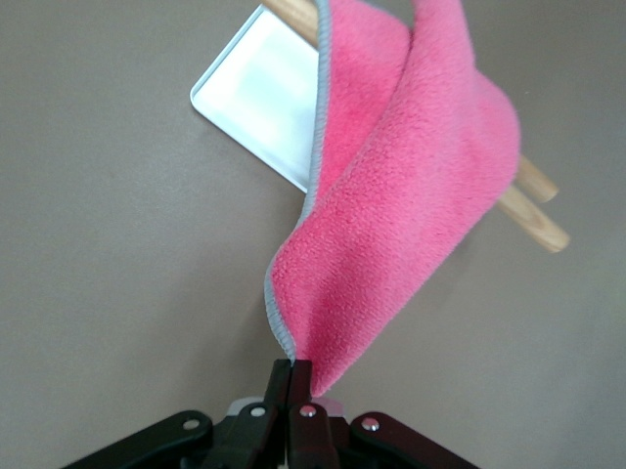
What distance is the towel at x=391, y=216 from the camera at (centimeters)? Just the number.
14.9
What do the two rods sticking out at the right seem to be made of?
They seem to be made of light-coloured wood.
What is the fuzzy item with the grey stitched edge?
A pink cloth
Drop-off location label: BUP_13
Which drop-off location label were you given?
BUP_13
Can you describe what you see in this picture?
A black gripper holds the corner of a pink cloth with a grey edge, which is draped over two wooden rods and partly covers a white tray-like object on a plain grey surface.
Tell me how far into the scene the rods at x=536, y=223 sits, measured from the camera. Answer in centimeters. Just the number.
21.2
